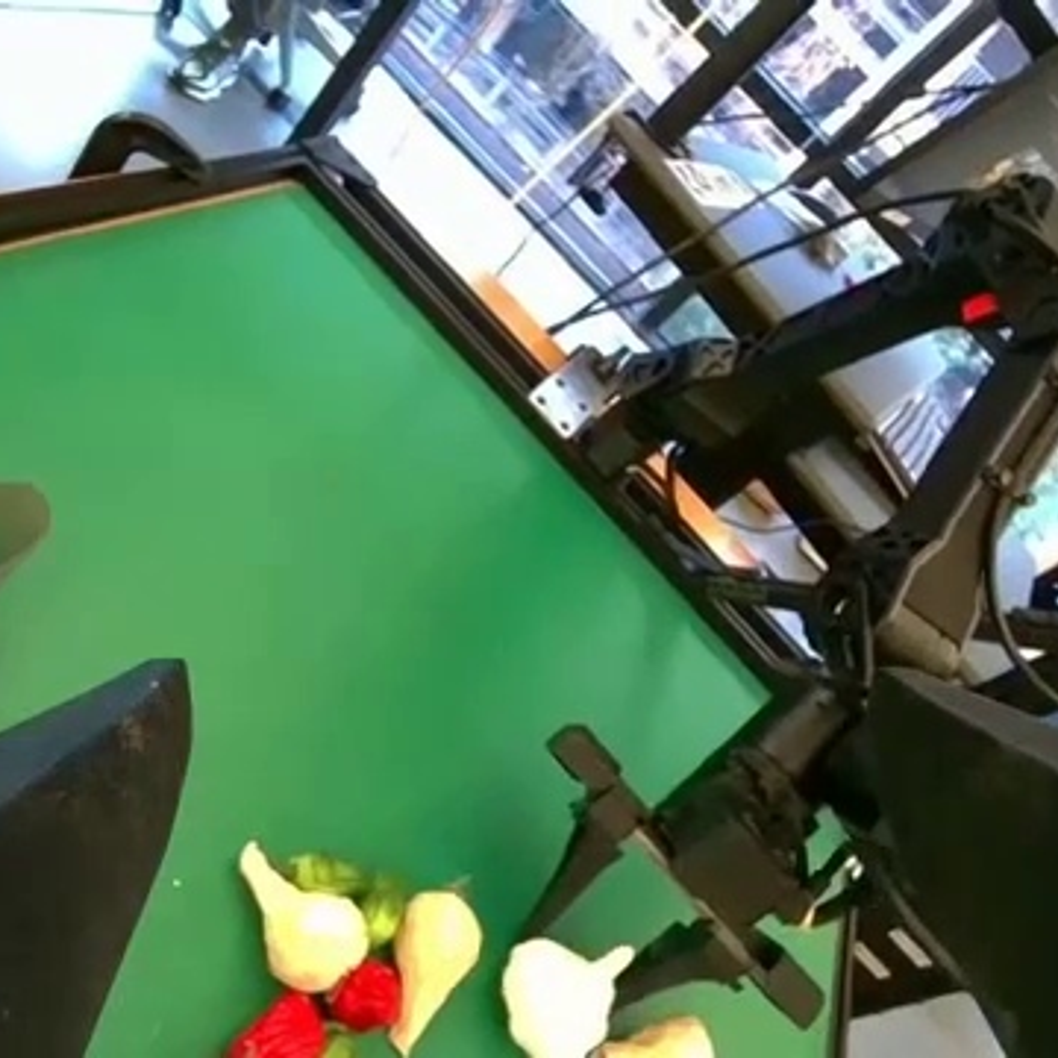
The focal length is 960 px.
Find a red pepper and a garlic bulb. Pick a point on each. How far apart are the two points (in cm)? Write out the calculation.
Red pepper: at (365, 997), depth ≈ 39.6 cm
Garlic bulb: at (556, 985), depth ≈ 45.8 cm
Offset in the image plane ≈ 9.2 cm
Depth offset = 45.8 − 39.6 = 6.2 cm
Distance = √(offset in the image plane² + depth offset²) = √(9.2² + 6.2²) = 11.1 cm
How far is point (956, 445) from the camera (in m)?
0.493
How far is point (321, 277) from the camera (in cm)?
75.9
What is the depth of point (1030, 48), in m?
1.034
